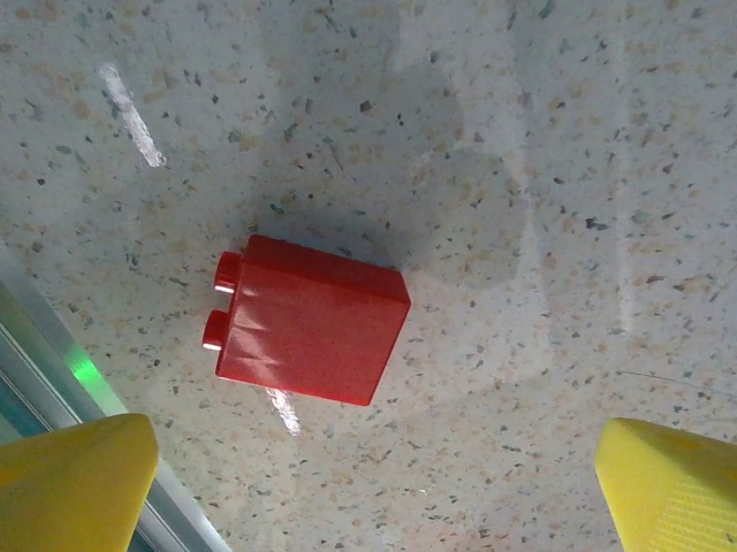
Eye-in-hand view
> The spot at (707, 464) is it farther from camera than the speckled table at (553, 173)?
no
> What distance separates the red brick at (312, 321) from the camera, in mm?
99
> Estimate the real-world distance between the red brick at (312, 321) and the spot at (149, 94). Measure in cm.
5.8
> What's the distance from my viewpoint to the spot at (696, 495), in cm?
6.6
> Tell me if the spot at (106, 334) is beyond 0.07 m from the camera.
yes
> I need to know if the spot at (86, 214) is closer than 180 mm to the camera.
yes
